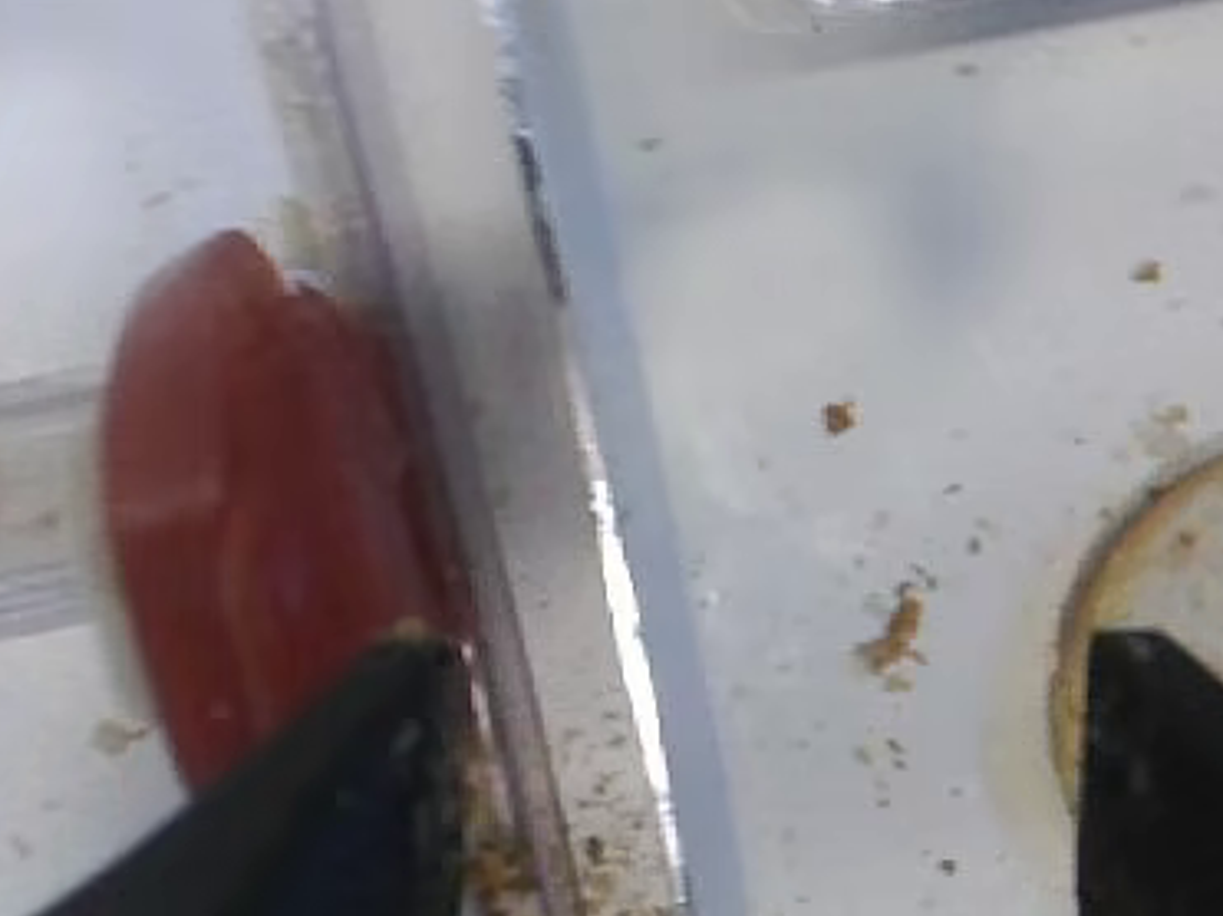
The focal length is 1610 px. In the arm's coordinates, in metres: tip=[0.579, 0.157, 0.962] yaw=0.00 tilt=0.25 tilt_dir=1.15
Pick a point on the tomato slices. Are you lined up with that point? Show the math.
Tomato slices: pixel (248, 505)
Where the gripper would land: (675, 434)
Gap right in the image ≈ -0.050 m
Gap up in the image ≈ 0.007 m (as if seen from straight overhead; perspective puts the point's pixel below the landing spot)
Image right, in the arm's axes = (cos(yaw), sin(yaw)) = (cos(0.00), sin(0.00)) = (1.000, 0.000)
Image up, in the arm's axes = (-sin(yaw), cos(yaw)) = (0.000, 1.000)
Move = gap right × image right + gap up × image up = -0.050 × (1.000, 0.000) + 0.007 × (0.000, 1.000) = (-0.050, 0.007) m
Target = tip + move = (0.579, 0.157) + (-0.050, 0.007) = (0.529, 0.164) m
Length of the move = √((-0.050)² + 0.007²) = 0.050 m
Lined up (within 0.02 m)? 0.050 ≥ 0.02, so no
